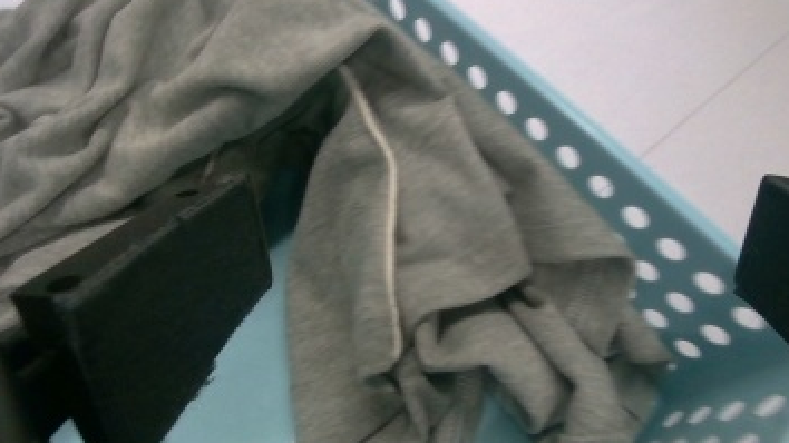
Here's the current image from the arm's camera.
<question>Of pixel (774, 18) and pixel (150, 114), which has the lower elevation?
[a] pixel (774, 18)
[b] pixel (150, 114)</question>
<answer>a</answer>
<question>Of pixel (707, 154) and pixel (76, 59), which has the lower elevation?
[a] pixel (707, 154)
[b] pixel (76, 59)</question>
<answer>a</answer>
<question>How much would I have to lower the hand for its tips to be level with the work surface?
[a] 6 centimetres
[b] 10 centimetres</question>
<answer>b</answer>
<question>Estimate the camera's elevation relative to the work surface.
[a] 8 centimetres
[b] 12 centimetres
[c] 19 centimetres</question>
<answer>c</answer>
